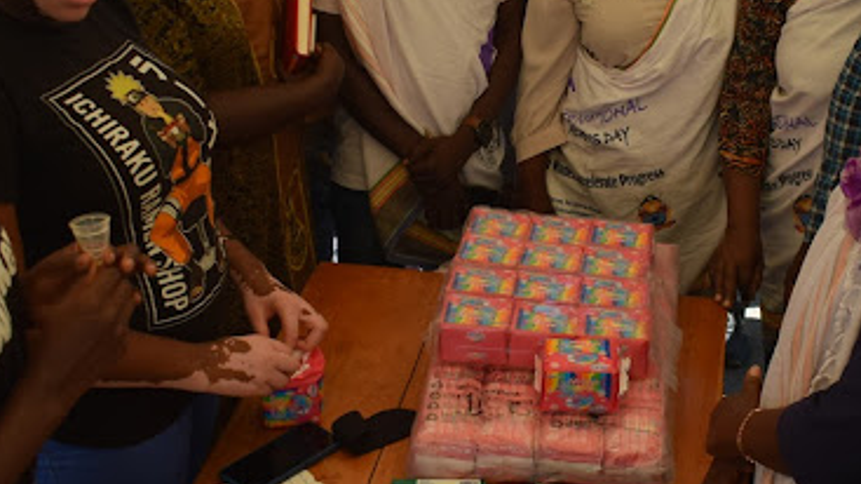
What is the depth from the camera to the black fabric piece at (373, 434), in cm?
191.7
